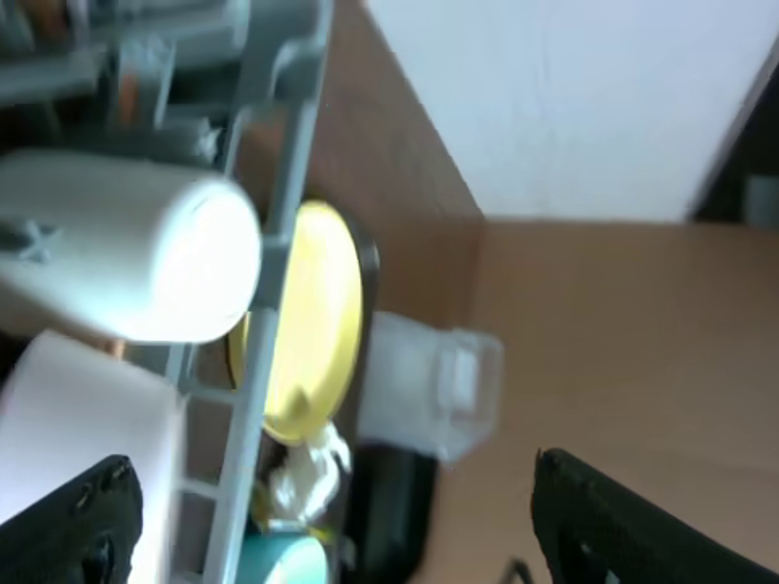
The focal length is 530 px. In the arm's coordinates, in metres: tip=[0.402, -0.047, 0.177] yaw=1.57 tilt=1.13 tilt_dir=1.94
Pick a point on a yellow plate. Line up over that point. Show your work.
Yellow plate: at (320, 313)
Going straight down, the gripper lands at: (30, 405)
Error right in the image ≈ 0.330 m
Error up in the image ≈ -0.031 m (measured in the arm's xy plane; from this camera angle, the point appears above the landing spot)
Image right, in the arm's axes = (cos(yaw), sin(yaw)) = (cos(1.57), sin(1.57)) = (0.001, 1.000)
Image up, in the arm's axes = (-sin(yaw), cos(yaw)) = (-1.000, 0.001)
Move = error right × image right + error up × image up = 0.330 × (0.001, 1.000) + (-0.031) × (-1.000, 0.001) = (0.031, 0.330) m
Target = tip + move = (0.402, -0.047) + (0.031, 0.330) = (0.433, 0.283) m
Distance to move = √(0.031² + 0.330²) = 0.331 m
Lined up to begin with (within 0.02 m)? 0.331 ≥ 0.02, so no
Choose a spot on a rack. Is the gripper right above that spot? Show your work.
Rack: at (154, 41)
Going straight down, the gripper lands at: (30, 405)
Error right in the image ≈ 0.121 m
Error up in the image ≈ 0.135 m
Image right, in the arm's axes = (cos(yaw), sin(yaw)) = (cos(1.57), sin(1.57)) = (0.001, 1.000)
Image up, in the arm's axes = (-sin(yaw), cos(yaw)) = (-1.000, 0.001)
Move = error right × image right + error up × image up = 0.121 × (0.001, 1.000) + 0.135 × (-1.000, 0.001) = (-0.135, 0.121) m
Target = tip + move = (0.402, -0.047) + (-0.135, 0.121) = (0.267, 0.074) m
Distance to move = √((-0.135)² + 0.121²) = 0.181 m
Lined up (within 0.02 m)? 0.181 ≥ 0.02, so no
